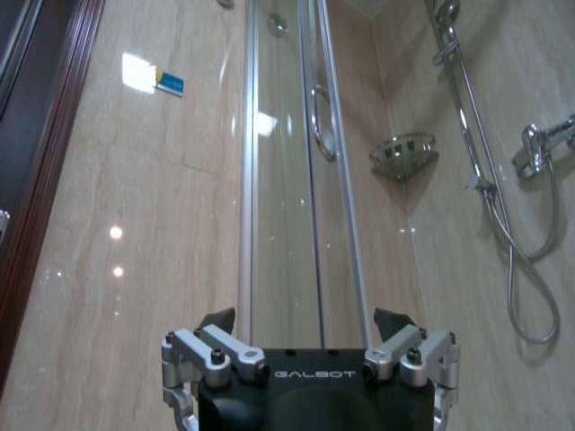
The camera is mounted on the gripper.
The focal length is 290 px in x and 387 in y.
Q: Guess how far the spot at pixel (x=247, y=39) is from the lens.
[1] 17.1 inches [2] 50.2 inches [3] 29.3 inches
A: [2]
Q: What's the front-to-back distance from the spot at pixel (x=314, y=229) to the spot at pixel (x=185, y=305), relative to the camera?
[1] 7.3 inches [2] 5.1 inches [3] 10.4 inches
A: [1]
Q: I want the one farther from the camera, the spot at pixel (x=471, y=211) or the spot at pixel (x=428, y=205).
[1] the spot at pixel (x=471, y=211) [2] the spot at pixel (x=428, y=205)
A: [2]
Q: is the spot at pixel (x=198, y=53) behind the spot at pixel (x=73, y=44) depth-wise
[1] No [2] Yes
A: [2]
